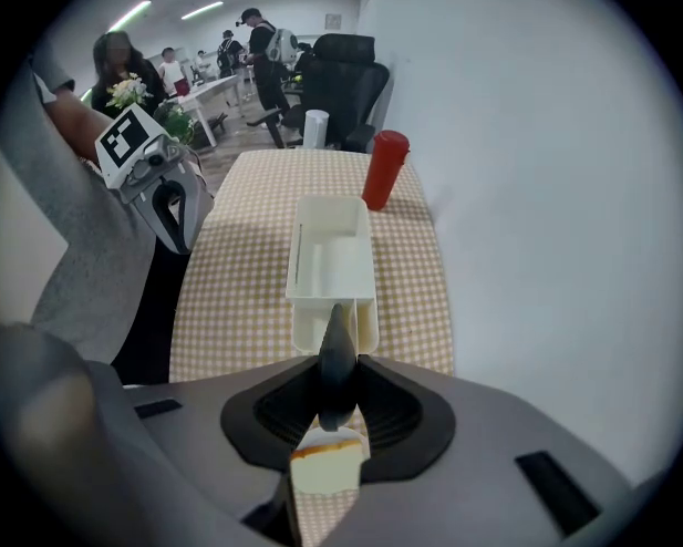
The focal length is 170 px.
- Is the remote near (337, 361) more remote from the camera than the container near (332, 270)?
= no
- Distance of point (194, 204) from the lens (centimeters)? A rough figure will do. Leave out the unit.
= 16
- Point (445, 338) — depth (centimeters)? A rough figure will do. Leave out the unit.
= 31
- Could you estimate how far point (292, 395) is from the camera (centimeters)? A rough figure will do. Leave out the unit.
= 7
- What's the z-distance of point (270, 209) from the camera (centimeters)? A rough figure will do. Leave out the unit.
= 37
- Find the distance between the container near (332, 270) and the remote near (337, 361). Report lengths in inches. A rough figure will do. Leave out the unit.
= 10
